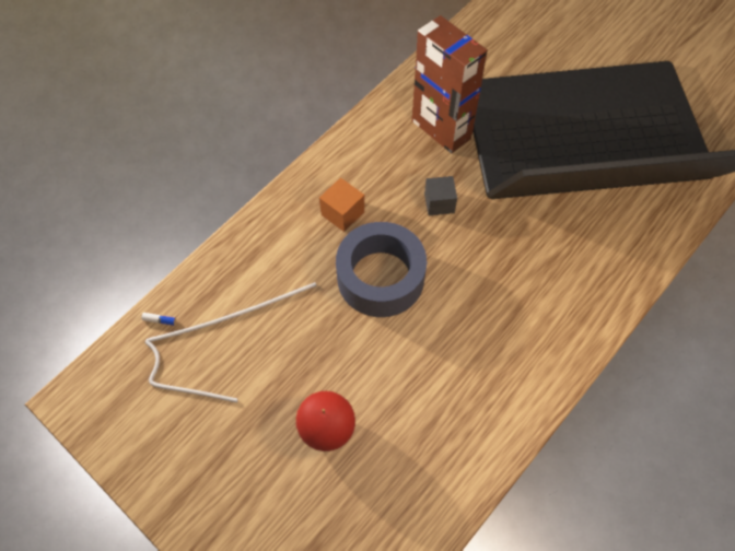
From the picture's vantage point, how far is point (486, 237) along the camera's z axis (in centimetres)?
97.1

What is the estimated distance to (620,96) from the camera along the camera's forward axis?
1068 mm

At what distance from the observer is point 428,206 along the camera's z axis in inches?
38.51

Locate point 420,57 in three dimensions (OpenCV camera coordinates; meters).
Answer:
(0.069, -0.287, 0.946)

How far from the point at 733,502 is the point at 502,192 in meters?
1.083

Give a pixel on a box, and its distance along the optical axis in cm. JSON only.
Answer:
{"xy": [447, 83], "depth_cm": 93.5}

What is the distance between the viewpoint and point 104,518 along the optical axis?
158.4cm

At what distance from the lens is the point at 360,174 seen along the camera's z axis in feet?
3.356

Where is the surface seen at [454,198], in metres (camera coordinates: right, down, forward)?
(0.115, -0.102, 0.957)

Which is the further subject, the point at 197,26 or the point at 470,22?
the point at 197,26

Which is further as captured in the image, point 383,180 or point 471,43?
point 383,180

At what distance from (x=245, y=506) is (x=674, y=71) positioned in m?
0.867

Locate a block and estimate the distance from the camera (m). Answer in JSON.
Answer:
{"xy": [440, 196], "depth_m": 0.959}

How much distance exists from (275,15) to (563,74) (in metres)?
1.482

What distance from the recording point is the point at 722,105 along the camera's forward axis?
1.072 meters

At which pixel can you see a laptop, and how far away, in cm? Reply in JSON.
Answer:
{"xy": [597, 132], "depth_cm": 103.6}

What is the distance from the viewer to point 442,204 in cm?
96.8

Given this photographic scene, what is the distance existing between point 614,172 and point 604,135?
0.216 m

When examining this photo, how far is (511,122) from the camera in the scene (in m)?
1.046

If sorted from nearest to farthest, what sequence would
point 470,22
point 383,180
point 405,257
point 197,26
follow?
point 405,257, point 383,180, point 470,22, point 197,26
